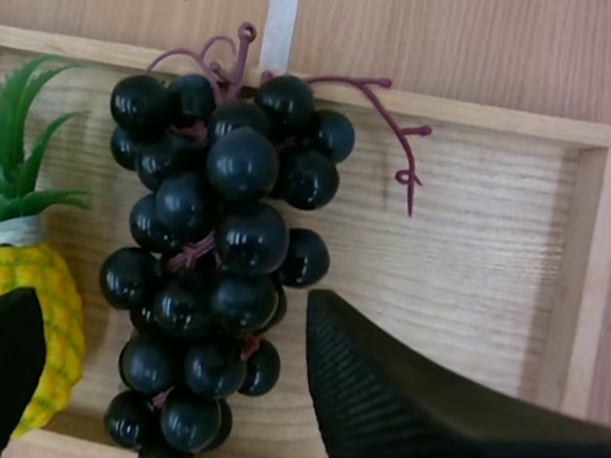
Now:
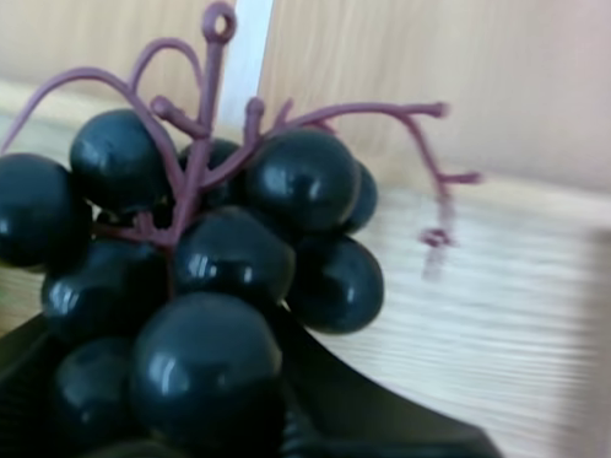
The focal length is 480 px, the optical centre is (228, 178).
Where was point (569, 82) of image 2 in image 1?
out of view
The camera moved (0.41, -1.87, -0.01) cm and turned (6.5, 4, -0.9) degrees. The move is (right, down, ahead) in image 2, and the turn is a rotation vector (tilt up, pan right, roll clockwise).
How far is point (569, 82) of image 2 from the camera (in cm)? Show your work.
In image 1: out of view, so can't triangulate
Depth by eye ≈ 19.9 cm
